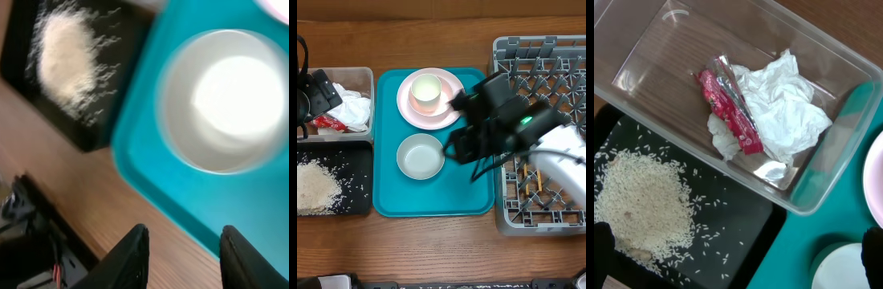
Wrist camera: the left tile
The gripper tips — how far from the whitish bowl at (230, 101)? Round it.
19cm
